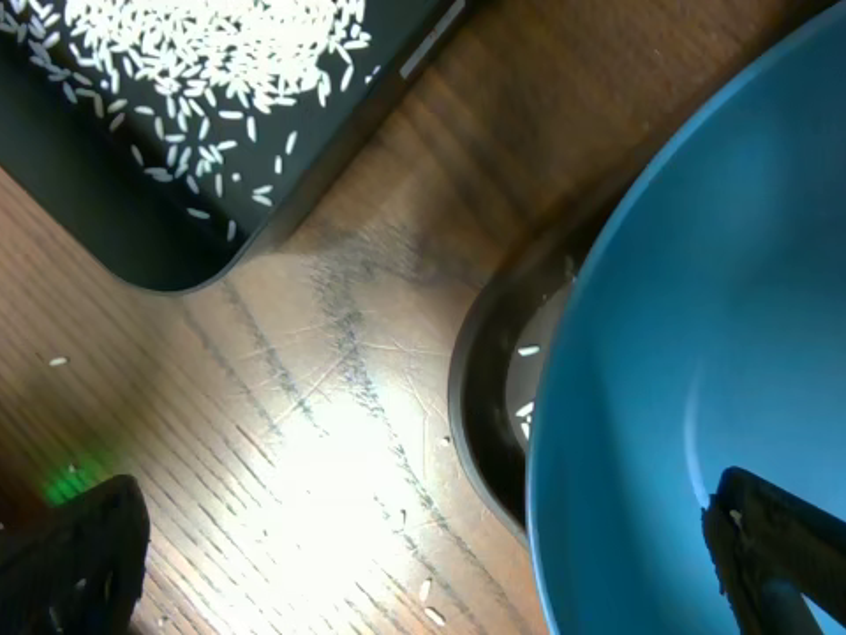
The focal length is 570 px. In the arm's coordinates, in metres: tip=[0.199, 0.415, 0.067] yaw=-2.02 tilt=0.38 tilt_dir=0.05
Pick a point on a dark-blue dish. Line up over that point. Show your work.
Dark-blue dish: at (776, 265)
Where the gripper would land: (461, 421)
Gap right in the picture ≈ 0.079 m
Gap up in the picture ≈ 0.043 m
Picture right, in the arm's axes = (cos(yaw), sin(yaw)) = (cos(-2.02), sin(-2.02)) = (-0.434, -0.901)
Picture up, in the arm's axes = (-sin(yaw), cos(yaw)) = (0.901, -0.434)
Move = gap right · picture right + gap up · picture up = 0.079 · (-0.434, -0.901) + 0.043 · (0.901, -0.434) = (0.004, -0.090) m
Target = tip + move = (0.199, 0.415) + (0.004, -0.090) = (0.203, 0.325) m
Length of the move = √(0.004² + (-0.090)²) = 0.090 m
Lined up to begin with (within 0.02 m)? 0.090 ≥ 0.02, so no
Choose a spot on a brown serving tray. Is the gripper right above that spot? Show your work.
Brown serving tray: at (487, 406)
Where the gripper would land: (461, 421)
Gap right in the picture ≈ 0.007 m
Gap up in the picture ≈ 0.002 m
Picture right, in the arm's axes = (cos(yaw), sin(yaw)) = (cos(-2.02), sin(-2.02)) = (-0.434, -0.901)
Picture up, in the arm's axes = (-sin(yaw), cos(yaw)) = (0.901, -0.434)
Move = gap right · picture right + gap up · picture up = 0.007 · (-0.434, -0.901) + 0.002 · (0.901, -0.434) = (-0.001, -0.007) m
Target = tip + move = (0.199, 0.415) + (-0.001, -0.007) = (0.198, 0.408) m
Length of the move = √((-0.001)² + (-0.007)²) = 0.007 m
Lined up (within 0.02 m)? 0.007 < 0.02, so yes
